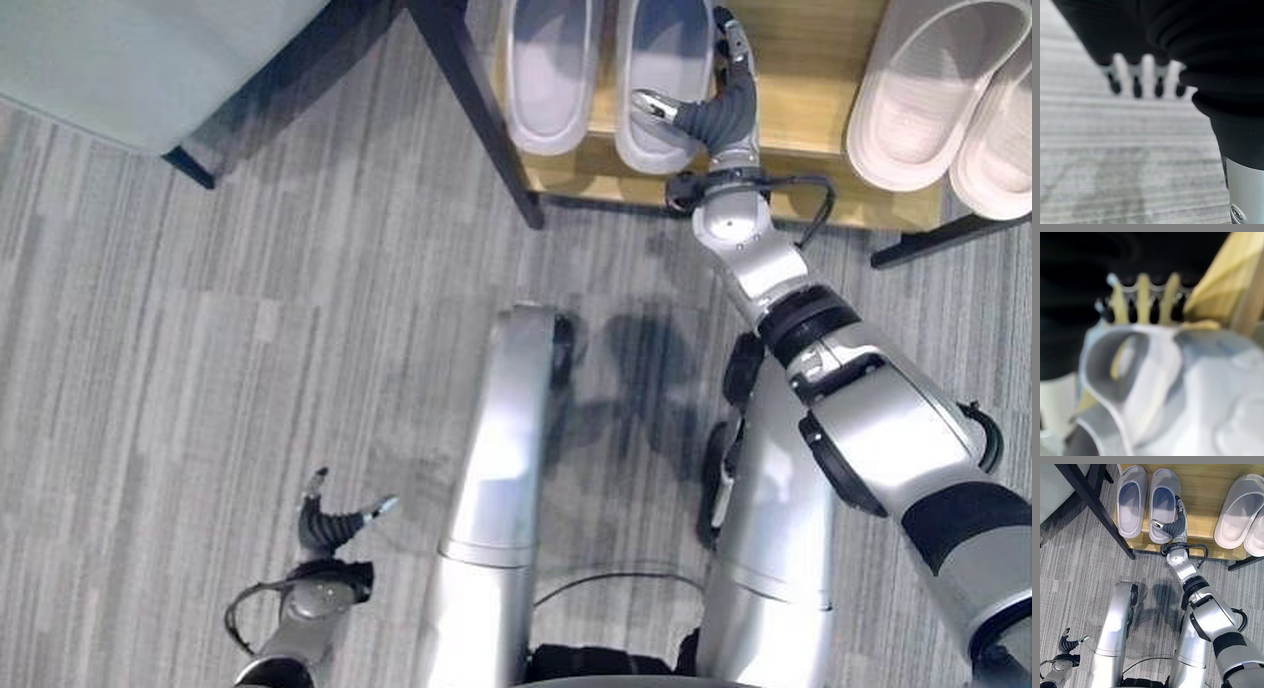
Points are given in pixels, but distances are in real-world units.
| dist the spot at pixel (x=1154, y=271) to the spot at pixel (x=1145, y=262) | 0.5 cm |
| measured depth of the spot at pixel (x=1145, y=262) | 6.1 cm |
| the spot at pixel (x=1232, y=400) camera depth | 8.4 cm |
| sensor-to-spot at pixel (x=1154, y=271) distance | 6.5 cm |
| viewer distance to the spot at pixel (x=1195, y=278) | 7.6 cm |
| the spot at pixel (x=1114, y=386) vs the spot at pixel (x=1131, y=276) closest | the spot at pixel (x=1131, y=276) |
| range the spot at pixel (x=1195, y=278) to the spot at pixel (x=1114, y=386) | 9.6 cm |
